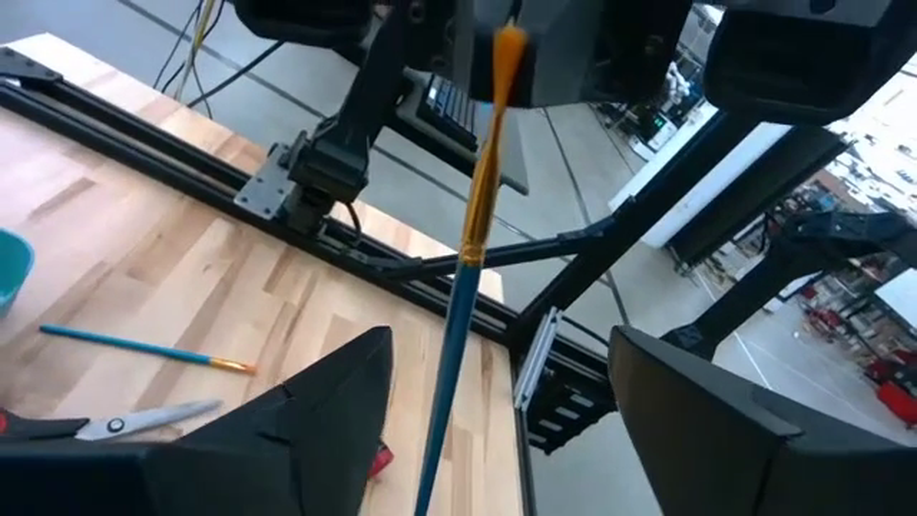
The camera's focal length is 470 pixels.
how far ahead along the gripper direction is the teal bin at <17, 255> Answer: For the fingertips to be even with the teal bin at <17, 255>, the arm must advance 9.5 in.
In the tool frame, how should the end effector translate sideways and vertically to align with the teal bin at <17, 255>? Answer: To center the teal bin at <17, 255> on the tool axis, the gripper moves 14.1 in to the left and 2.5 in down.
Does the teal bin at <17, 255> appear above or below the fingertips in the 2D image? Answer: The teal bin at <17, 255> appears above the fingertips in the 2D image.
